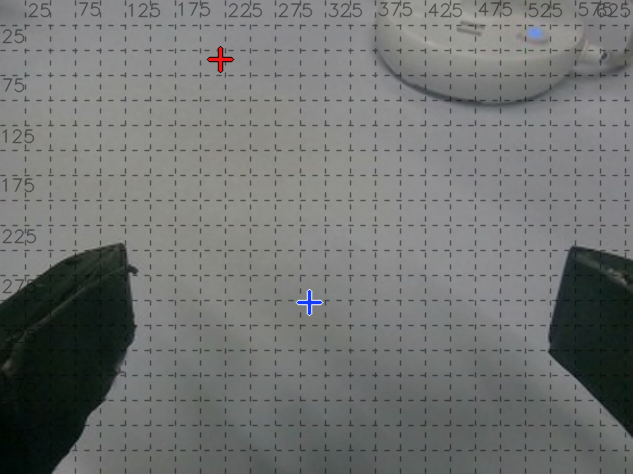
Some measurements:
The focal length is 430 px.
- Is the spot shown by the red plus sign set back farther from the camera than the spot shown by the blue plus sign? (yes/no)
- yes
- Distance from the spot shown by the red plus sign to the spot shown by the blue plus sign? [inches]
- approximately 7.1 in
